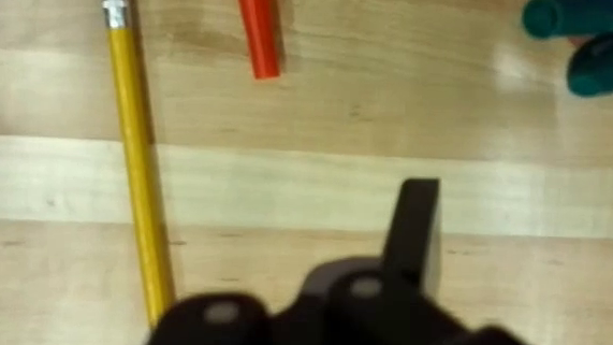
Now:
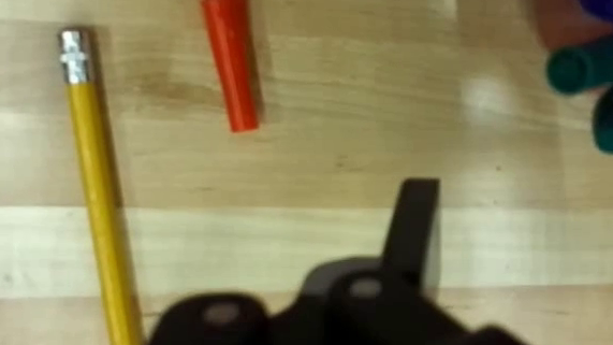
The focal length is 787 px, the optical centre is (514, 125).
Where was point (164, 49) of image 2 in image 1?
[196, 0]
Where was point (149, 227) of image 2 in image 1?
[178, 163]
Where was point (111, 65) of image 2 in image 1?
[147, 12]
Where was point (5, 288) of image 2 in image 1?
[49, 212]
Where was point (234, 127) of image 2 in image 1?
[257, 74]
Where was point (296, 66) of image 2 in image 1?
[316, 20]
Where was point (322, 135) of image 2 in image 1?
[338, 86]
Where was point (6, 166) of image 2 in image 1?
[52, 101]
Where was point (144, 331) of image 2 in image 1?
[171, 258]
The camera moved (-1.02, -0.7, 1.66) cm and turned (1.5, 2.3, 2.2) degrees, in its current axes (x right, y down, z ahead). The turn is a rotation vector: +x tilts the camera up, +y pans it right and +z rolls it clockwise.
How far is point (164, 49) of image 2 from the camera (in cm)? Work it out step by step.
Same point in image 1: (196, 0)
Lens distortion: small
Corrected for the turn = (196, 0) rotated by (-1.5, -2.3, -2.2) degrees = (156, 32)
Disparity in y = 32 - 49 = -17 px
Pixels from centre = 32 - 125 = -93 px
Depth = (focal length · move down - pixels from centre · move ahead) / disparity = (787 · (-0.7) - (-93) · 1.66) / (-17) = (-550.9 - (-154.38)) / (-17) = -396.52 / (-17) = 23.3 cm
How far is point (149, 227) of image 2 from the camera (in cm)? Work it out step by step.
Same point in image 1: (178, 163)
Lens distortion: small
Corrected for the turn = (178, 163) rotated by (-1.5, -2.3, -2.2) degrees = (141, 198)
Disparity in y = 198 - 227 = -29 px
Pixels from centre = 198 - 125 = 73 px
Depth = (focal length · move down - pixels from centre · move ahead) / disparity = (787 · (-0.7) - 73 · 1.66) / (-29) = (-550.9 - 121.18) / (-29) = -672.08 / (-29) = 23.2 cm
